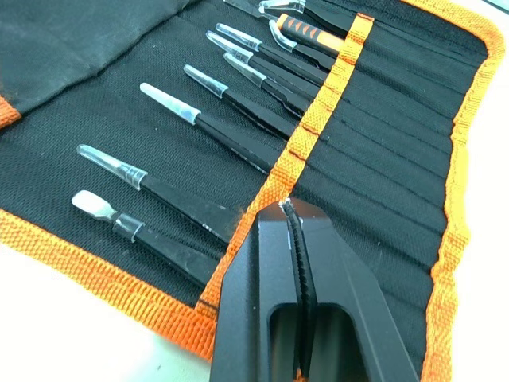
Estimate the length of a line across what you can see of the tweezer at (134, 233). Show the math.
Actual span ≈ 5.1 cm
Endpoints: (72, 199), (211, 275)
Span in the image = √((211 − 72)² + (275 − 199)²) = 158 px
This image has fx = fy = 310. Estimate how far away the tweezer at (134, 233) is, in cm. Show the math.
Distance = focal length × actual span ÷ span in the image = 310 × 5.1 ÷ 158 = 10.0 cm
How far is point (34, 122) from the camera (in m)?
0.110
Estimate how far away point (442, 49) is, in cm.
18.0
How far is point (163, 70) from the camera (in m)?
0.135
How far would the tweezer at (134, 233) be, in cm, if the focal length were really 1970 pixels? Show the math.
Distance = focal length × actual span ÷ span in the image = 1970 × 5.1 ÷ 158 = 63.6 cm
